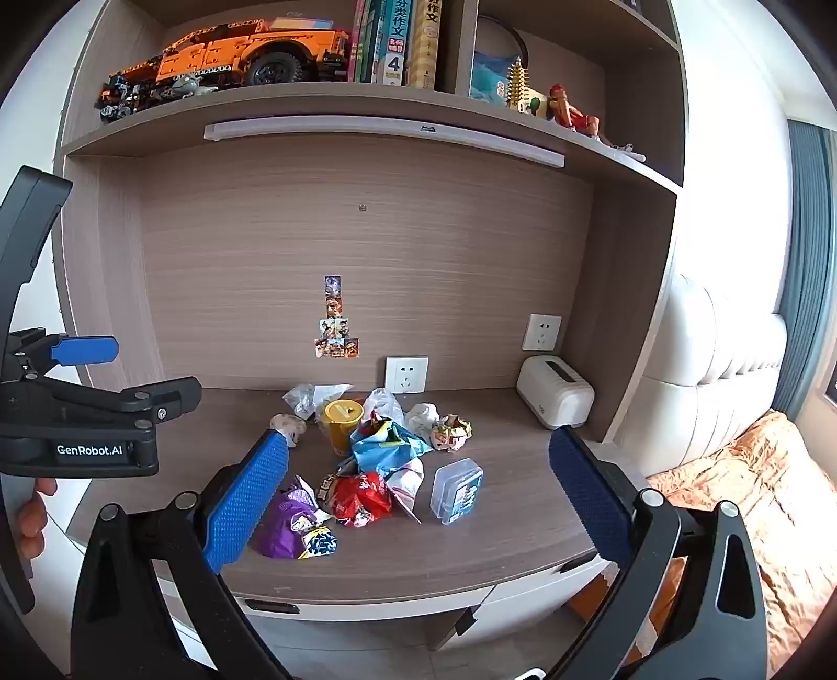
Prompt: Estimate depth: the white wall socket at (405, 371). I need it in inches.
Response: 25.6 inches

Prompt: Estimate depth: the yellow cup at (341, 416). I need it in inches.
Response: 17.7 inches

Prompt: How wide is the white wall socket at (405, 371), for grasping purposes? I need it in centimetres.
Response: 8.3 centimetres

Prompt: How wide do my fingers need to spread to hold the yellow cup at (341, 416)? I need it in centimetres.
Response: 4.9 centimetres

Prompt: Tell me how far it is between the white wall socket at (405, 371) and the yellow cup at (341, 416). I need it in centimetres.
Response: 22.5 centimetres

